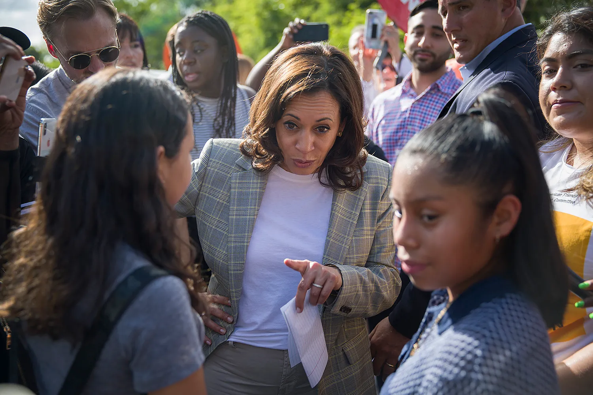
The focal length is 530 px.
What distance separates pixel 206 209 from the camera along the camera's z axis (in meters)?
2.35

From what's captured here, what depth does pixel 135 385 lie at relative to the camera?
1285mm

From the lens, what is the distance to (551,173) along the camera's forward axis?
2.14 metres

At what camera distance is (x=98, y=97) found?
1353 millimetres

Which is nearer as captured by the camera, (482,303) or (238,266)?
(482,303)

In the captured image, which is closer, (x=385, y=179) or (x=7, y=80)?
(x=7, y=80)

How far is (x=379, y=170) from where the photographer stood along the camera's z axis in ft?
8.29

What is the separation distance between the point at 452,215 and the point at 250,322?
1181 millimetres

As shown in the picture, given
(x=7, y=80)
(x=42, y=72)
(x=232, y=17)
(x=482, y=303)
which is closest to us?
(x=482, y=303)

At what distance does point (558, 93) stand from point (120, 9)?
16053mm

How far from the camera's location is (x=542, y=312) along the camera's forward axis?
1.40 meters

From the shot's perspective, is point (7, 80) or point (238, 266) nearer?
point (7, 80)

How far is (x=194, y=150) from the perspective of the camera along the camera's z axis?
12.0 ft

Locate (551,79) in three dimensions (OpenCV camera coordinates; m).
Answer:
(1.07, -0.49, 2.22)

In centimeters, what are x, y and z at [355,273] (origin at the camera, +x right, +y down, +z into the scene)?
(25, 32, 219)

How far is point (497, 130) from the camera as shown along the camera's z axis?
1.34 m

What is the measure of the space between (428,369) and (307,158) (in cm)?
128

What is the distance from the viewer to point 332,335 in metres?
2.27

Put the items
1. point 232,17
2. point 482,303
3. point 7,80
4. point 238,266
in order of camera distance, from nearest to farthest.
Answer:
point 482,303
point 7,80
point 238,266
point 232,17

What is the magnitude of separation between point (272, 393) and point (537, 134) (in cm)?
161

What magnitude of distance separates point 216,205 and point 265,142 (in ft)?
1.23

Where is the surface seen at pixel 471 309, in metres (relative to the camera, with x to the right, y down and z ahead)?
(0.44, 0.28, 1.32)

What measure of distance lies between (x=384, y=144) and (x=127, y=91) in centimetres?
354
